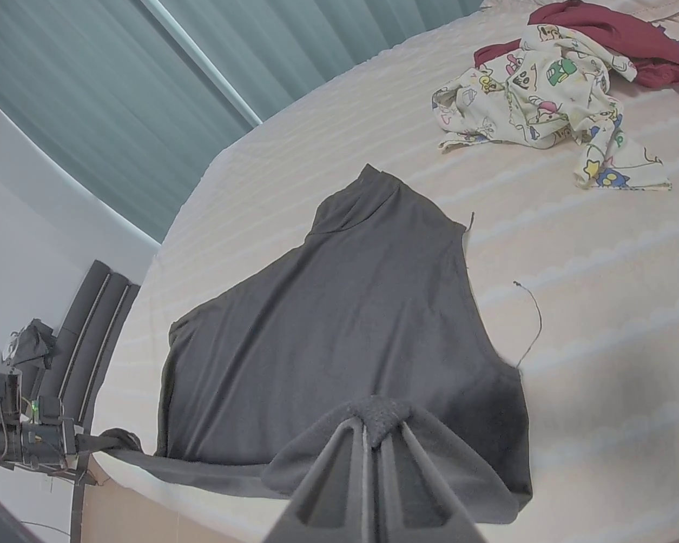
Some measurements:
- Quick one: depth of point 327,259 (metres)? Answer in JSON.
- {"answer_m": 0.412}
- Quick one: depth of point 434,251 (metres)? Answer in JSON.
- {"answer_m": 0.312}
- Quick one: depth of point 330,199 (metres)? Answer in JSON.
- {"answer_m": 0.477}
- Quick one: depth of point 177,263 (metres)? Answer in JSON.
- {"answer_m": 0.825}
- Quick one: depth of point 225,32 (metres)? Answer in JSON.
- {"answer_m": 1.127}
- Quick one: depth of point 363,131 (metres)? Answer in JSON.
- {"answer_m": 0.607}
